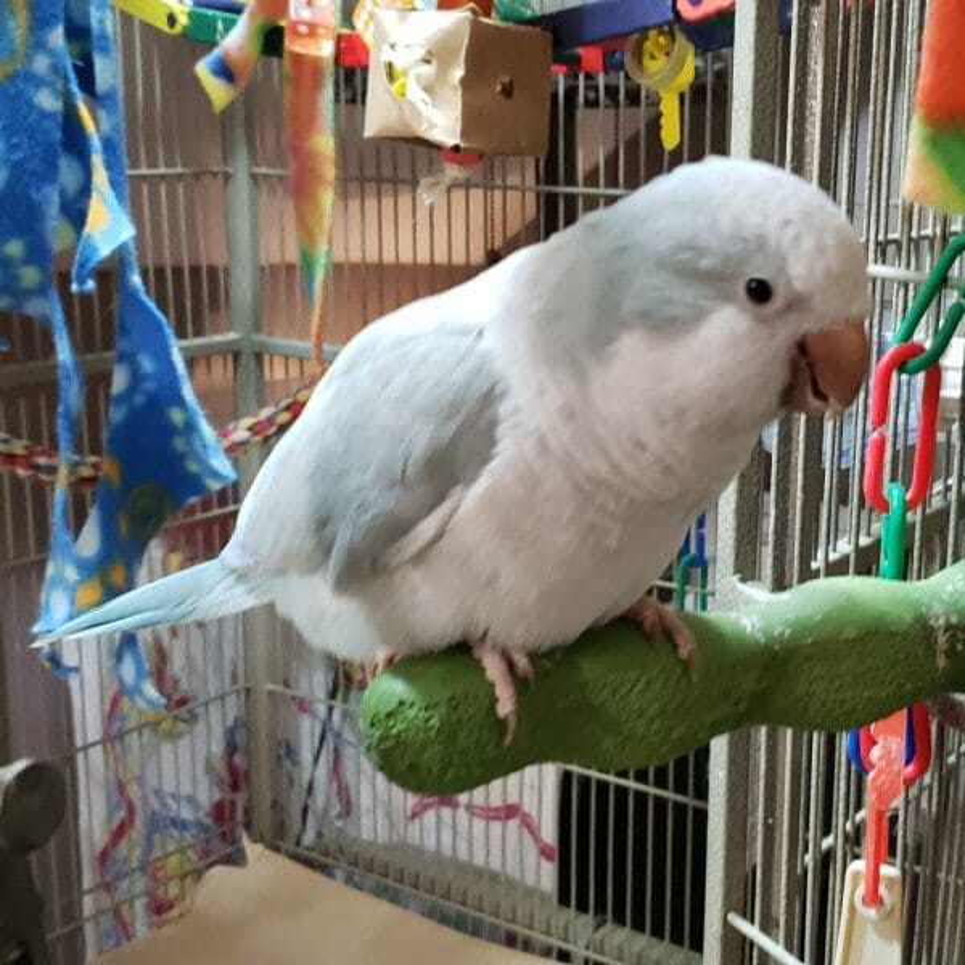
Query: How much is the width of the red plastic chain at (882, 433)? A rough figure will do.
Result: 2 centimetres
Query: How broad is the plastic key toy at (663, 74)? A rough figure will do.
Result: 3 centimetres
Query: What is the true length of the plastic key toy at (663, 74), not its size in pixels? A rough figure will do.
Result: 5 centimetres
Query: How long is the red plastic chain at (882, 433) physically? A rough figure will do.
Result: 5 centimetres
